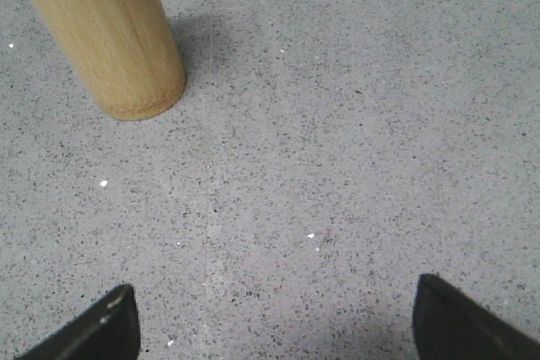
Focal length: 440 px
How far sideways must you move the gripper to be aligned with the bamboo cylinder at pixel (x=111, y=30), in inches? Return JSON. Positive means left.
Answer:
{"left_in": 4.2}
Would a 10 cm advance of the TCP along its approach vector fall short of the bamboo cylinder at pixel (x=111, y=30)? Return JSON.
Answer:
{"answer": true}
